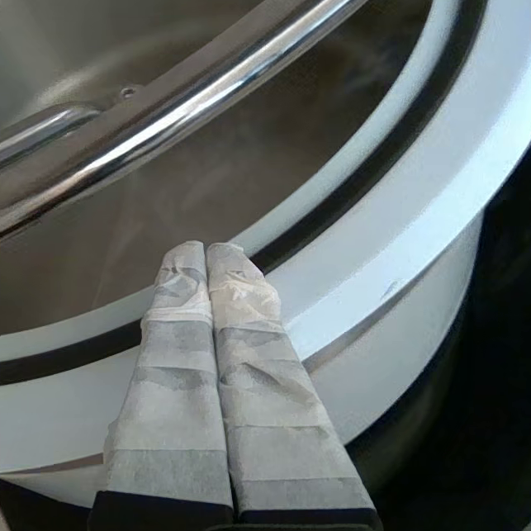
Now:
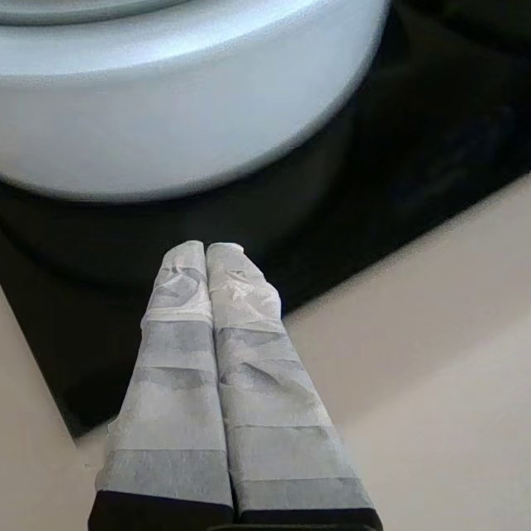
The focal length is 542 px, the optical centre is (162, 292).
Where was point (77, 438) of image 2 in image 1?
out of view
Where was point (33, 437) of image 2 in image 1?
out of view
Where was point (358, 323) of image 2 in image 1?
out of view
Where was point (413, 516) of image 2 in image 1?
out of view
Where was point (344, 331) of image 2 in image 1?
out of view
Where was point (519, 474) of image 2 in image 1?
out of view
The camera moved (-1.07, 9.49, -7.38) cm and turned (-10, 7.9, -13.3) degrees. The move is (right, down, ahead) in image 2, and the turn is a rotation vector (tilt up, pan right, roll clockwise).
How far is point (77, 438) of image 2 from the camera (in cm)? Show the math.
Same point in image 1: out of view, so can't triangulate
Estimated depth ≈ 27.4 cm
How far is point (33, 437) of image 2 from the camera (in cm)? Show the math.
Same point in image 1: out of view, so can't triangulate
Estimated depth ≈ 27.8 cm
